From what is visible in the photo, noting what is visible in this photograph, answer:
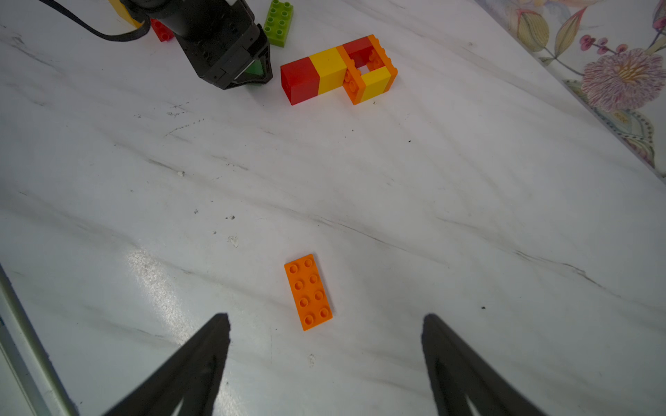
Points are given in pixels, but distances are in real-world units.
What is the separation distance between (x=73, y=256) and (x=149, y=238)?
0.228 feet

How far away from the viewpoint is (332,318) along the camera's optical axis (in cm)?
24.4

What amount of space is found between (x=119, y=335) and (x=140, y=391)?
223 millimetres

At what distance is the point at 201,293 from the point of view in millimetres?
235

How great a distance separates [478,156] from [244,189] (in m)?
0.310

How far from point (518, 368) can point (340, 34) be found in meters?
0.450

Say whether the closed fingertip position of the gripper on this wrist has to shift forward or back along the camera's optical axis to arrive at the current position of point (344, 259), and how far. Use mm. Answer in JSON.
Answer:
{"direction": "forward", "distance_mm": 166}

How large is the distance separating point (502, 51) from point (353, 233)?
379mm

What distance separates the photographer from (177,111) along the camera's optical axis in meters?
0.281

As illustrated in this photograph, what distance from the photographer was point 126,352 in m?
0.215

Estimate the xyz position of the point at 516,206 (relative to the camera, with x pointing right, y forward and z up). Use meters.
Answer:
(0.253, 0.307, -0.008)

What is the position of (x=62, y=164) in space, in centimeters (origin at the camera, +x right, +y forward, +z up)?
(-28.2, 25.0, 3.5)

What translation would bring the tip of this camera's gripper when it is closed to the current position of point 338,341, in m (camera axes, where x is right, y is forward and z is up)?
(0.013, 0.145, -0.086)

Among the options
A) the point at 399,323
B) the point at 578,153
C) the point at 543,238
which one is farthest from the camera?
the point at 578,153

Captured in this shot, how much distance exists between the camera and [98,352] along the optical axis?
213mm

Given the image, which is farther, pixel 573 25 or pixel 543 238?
pixel 573 25

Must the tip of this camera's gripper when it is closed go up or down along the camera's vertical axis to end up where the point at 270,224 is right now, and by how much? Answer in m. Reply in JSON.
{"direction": "up", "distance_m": 0.025}

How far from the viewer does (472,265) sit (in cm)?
27.9

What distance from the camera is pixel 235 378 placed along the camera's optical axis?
0.724ft

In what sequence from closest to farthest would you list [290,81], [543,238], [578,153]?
[290,81] < [543,238] < [578,153]

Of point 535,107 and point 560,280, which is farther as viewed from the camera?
point 535,107

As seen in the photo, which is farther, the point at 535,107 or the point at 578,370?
the point at 535,107

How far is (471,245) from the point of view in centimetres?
28.4

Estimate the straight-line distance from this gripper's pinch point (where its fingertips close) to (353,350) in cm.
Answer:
17.5

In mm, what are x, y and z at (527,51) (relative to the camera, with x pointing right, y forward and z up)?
(361, 414, 245)

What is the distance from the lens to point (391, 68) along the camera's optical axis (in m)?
0.299

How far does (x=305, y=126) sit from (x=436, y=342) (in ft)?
0.856
